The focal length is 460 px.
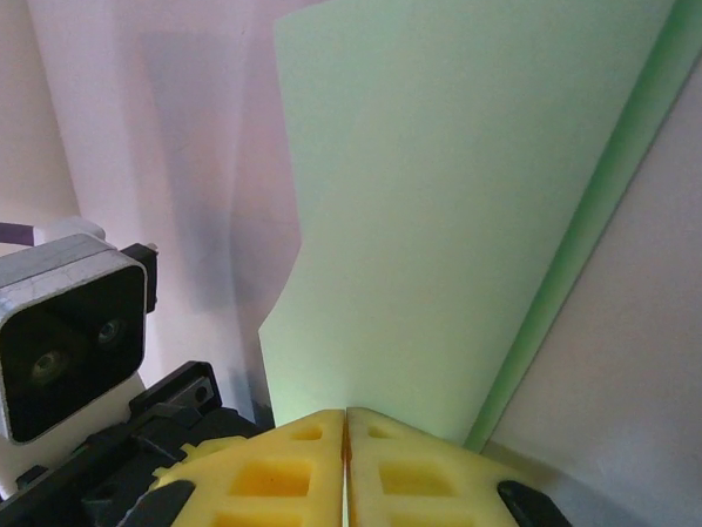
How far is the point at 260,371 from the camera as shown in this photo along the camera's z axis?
172mm

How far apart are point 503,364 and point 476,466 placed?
0.017m

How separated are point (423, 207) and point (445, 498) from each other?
45 mm

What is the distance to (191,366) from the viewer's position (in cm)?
18.4

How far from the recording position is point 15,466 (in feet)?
0.431

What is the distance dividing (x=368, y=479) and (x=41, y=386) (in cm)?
9.4

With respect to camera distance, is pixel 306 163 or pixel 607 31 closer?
pixel 607 31

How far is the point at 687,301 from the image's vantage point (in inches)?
2.09

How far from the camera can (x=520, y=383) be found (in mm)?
75

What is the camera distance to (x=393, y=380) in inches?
3.58

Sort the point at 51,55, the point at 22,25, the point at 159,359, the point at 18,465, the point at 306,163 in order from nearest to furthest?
the point at 306,163, the point at 18,465, the point at 159,359, the point at 51,55, the point at 22,25

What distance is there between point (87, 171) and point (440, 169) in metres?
0.460

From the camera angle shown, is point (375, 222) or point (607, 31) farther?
point (375, 222)

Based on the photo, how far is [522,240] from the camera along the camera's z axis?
0.222 ft

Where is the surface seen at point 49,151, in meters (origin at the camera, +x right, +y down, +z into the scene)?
(-0.382, -0.142, 0.571)

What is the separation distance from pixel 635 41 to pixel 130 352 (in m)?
0.142

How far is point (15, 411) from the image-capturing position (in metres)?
0.108

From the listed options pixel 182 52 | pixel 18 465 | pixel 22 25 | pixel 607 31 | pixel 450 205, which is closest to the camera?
pixel 607 31

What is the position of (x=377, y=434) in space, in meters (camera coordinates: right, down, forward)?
(0.005, 0.030, 0.082)

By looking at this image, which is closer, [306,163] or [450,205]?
[450,205]

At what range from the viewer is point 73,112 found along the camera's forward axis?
428 millimetres

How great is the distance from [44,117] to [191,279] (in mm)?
498

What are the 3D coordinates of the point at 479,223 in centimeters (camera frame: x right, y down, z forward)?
(2.0, -0.6, 7.2)
